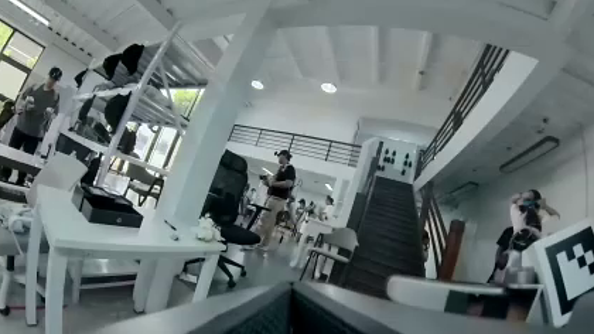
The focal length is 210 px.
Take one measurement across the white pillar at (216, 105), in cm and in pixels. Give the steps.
True span: about 28.4 cm
Endpoints: (201, 99), (236, 113)
Span in the image = sqrt((236 - 201)^2 + (113 - 99)^2) = 38 px
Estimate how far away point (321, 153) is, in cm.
705.5
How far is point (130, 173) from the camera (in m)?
2.02
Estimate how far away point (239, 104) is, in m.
1.62
